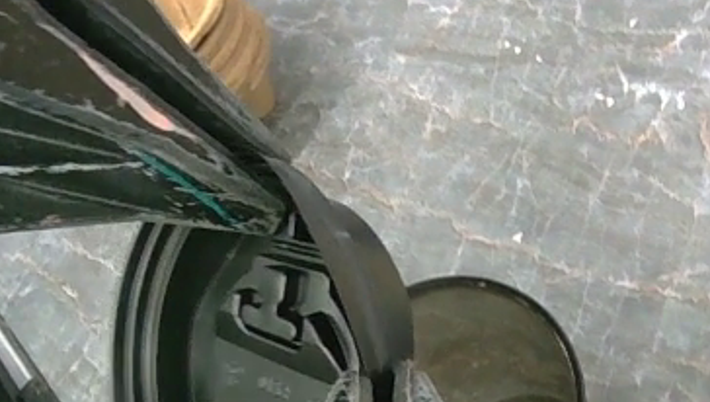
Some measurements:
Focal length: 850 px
Compared with the spot at pixel [194, 77], the spot at pixel [371, 196] is farther from the lens by 25.4 cm.
Ranking the spot at pixel [63, 324] and the spot at pixel [377, 356] by depth, the farther comes out as the spot at pixel [63, 324].
In terms of distance to the camera, between the spot at pixel [43, 194] and the spot at pixel [385, 145] the larger belongs to the spot at pixel [385, 145].
